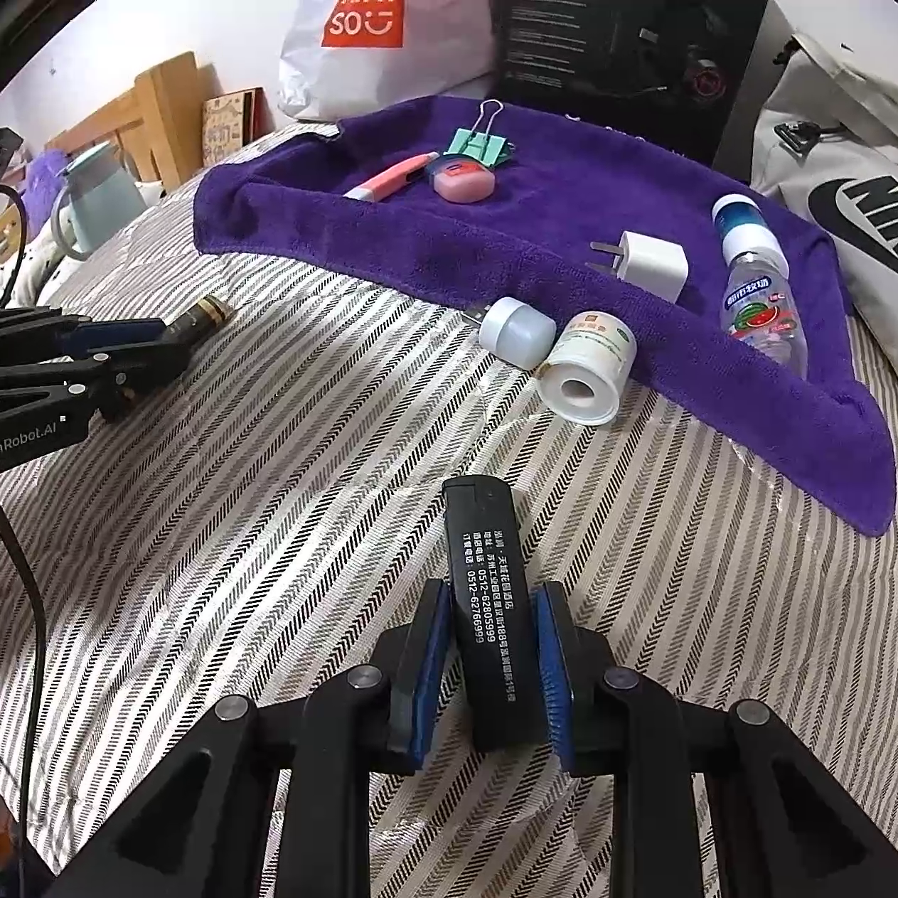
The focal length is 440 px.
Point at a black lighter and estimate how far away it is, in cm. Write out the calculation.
Position in the image: (488, 591)
Opposite edges: (455, 616), (532, 606)
Span in the image = √((532 − 455)² + (616 − 606)²) = 78 px
Real span ≈ 2.0 cm
Depth = focal length × real span ÷ span in the image = 440 × 2.0 ÷ 78 = 11.3 cm
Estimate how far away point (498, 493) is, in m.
0.129
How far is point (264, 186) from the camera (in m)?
0.169
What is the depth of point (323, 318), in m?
0.174
